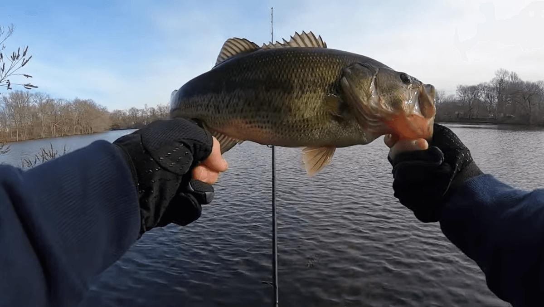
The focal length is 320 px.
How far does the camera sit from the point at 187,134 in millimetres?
2543

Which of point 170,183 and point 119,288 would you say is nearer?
point 170,183

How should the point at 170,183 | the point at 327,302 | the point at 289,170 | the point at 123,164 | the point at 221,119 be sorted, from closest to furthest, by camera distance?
the point at 123,164
the point at 170,183
the point at 221,119
the point at 327,302
the point at 289,170

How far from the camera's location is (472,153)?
3316 cm

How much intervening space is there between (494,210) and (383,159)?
3131cm

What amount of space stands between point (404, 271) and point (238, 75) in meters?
12.4

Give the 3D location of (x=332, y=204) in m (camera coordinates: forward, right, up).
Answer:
(19.84, 3.73, -3.15)

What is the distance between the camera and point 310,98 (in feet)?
9.37

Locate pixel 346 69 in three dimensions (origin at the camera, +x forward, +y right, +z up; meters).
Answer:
(2.89, 0.67, 0.75)

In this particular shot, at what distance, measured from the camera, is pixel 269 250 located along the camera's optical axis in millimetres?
14164

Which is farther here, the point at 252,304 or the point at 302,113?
the point at 252,304

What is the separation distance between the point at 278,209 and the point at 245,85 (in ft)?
54.2

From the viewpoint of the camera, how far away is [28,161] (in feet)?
81.7

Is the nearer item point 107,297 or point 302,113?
point 302,113

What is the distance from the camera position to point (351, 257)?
44.8 ft

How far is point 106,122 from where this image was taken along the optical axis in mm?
79312

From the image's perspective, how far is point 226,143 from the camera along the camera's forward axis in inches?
120

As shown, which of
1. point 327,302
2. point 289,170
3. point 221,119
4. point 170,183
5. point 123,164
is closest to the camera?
point 123,164

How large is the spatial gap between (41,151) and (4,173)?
43.6 metres

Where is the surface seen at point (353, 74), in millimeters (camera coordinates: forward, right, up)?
(2867, 728, 706)

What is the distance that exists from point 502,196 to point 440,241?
14540 millimetres

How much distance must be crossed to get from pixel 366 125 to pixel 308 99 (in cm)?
58

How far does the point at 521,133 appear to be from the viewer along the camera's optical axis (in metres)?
58.0
